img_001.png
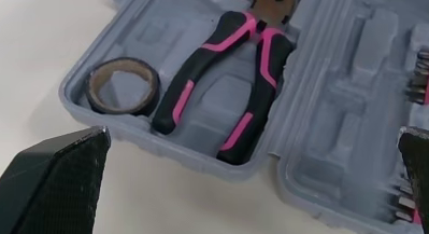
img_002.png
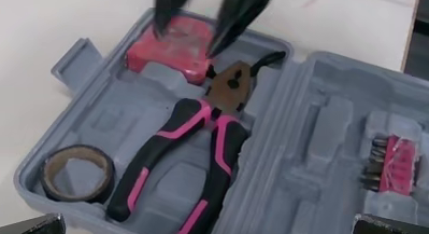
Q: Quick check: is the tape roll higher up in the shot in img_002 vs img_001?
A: no
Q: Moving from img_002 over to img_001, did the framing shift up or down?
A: down
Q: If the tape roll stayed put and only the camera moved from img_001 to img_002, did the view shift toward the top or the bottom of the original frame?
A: the top
